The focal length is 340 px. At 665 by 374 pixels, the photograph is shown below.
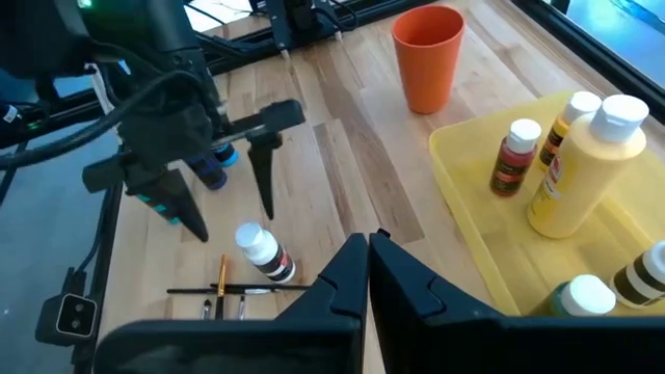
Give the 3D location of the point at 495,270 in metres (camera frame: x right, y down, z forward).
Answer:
(0.136, 0.073, 0.292)

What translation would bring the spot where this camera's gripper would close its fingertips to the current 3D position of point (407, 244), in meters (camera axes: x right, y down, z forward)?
(0.067, 0.047, 0.274)

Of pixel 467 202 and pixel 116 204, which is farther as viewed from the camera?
pixel 116 204

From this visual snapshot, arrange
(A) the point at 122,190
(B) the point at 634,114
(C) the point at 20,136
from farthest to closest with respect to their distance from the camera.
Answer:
(C) the point at 20,136 → (A) the point at 122,190 → (B) the point at 634,114

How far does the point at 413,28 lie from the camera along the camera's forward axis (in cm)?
43.8

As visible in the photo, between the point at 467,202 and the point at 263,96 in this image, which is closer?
the point at 467,202

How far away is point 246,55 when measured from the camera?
64.1 cm

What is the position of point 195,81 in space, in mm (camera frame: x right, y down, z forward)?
(-98, -72, 228)

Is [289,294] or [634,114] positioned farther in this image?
[289,294]

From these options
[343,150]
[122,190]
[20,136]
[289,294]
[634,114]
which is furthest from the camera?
[20,136]

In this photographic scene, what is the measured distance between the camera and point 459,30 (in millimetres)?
383

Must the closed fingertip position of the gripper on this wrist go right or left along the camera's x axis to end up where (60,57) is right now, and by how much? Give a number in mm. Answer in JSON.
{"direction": "left", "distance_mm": 162}

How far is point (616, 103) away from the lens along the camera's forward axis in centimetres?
23.6

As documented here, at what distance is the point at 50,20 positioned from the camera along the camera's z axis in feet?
0.568

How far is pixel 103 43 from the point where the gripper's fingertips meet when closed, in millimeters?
203

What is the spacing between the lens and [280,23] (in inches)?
25.98

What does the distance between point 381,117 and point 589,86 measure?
0.286 m

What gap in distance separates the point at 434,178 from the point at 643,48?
193.3 cm

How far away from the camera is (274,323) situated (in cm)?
3.4

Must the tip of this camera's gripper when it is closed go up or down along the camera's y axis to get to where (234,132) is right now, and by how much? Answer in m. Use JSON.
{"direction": "up", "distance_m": 0.063}

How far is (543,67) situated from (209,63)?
1.898 ft

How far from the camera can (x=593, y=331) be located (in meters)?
0.035

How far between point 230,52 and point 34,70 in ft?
1.591

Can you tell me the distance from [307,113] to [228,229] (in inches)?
8.62

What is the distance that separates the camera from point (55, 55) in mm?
180

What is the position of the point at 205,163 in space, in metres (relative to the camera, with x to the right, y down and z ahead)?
(-0.178, -0.030, 0.445)

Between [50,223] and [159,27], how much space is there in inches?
78.72
